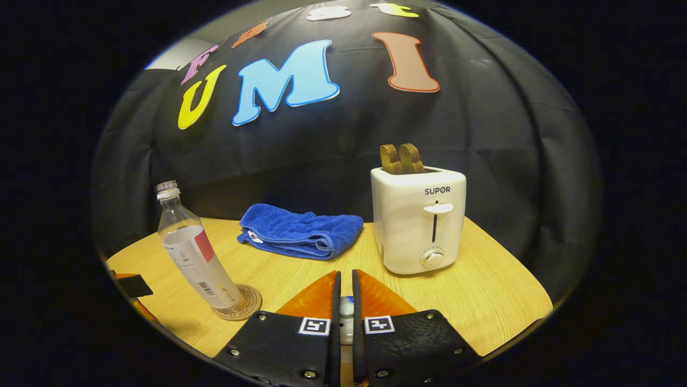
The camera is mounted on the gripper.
which one closer to camera, the round coaster near [239, 307] or the folded blue towel near [300, 234]? -> the round coaster
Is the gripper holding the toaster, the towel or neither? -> neither
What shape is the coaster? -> round
Tell me if the point at [411, 232] is beyond 0.3 metres from the camera. Write 1 for yes and 0 for no. -> 0
I'd like the distance from the camera to the spot near [346, 309]. In m, please. A rough figure will do. -> around 0.08 metres
Compared with the white toaster near [418, 220], is the point at [339, 302] closer to the camera? Write 1 for yes and 0 for no. -> 1
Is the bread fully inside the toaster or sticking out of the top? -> The bread is sticking out of the top of the toaster.
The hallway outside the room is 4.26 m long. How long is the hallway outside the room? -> 4.26 m
